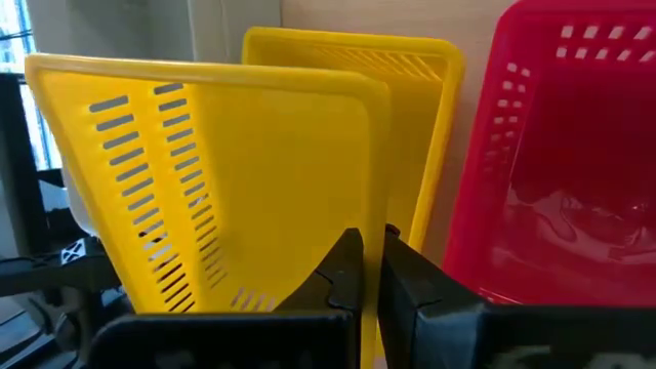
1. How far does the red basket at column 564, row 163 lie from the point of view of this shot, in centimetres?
16.6 cm.
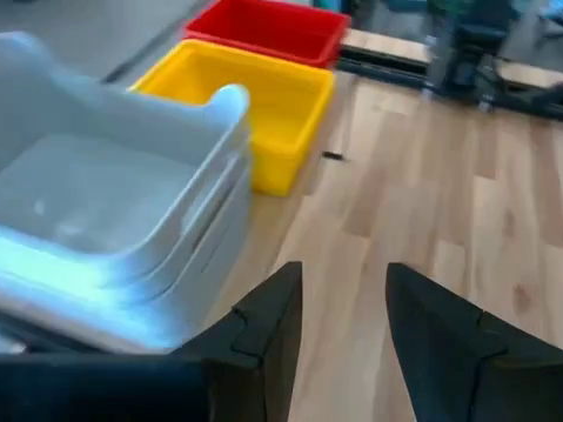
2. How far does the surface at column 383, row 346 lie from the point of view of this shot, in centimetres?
40.5 cm.
